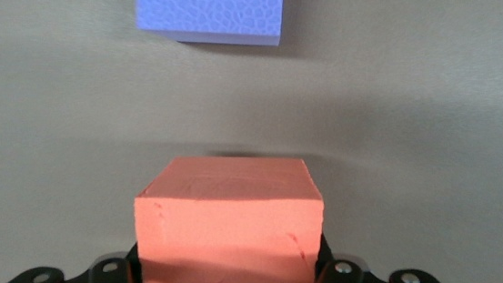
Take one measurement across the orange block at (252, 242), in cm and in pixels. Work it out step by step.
Actual size ≈ 6.0 cm
Endpoints: (138, 242), (319, 242)
Size in the image = 319 - 138 = 181 px
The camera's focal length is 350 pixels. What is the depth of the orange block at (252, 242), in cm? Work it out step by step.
Depth = focal length · actual size / size in the image = 350 · 6.0 / 181 = 11.6 cm
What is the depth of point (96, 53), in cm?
20.6
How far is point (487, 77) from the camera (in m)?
0.20
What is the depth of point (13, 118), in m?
0.21
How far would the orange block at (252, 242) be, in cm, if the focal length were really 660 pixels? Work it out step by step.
Depth = focal length · actual size / size in the image = 660 · 6.0 / 181 = 21.9 cm
